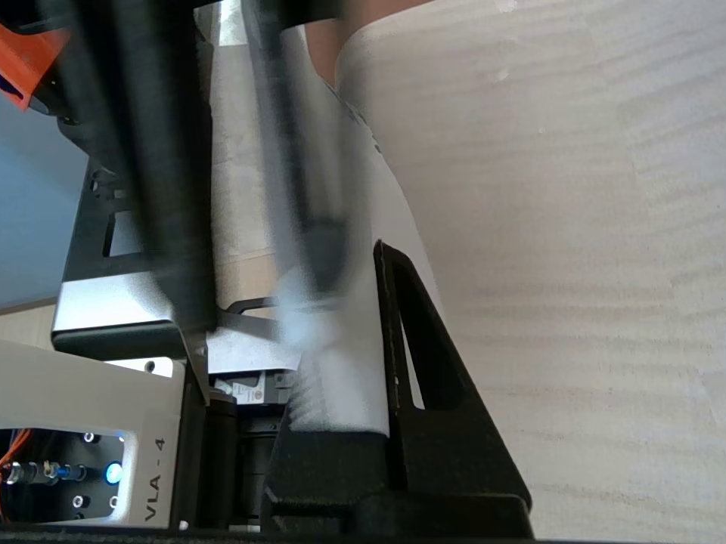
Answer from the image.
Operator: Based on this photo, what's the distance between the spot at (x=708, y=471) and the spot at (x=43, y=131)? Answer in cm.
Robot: 101.3 cm
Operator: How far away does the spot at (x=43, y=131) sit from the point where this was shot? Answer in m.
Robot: 0.835 m
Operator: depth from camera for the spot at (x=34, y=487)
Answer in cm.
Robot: 41.1 cm
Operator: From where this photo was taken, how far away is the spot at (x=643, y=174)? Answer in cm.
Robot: 19.7 cm
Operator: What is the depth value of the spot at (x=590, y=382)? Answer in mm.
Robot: 176 mm
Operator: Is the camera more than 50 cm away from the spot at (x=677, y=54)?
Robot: no
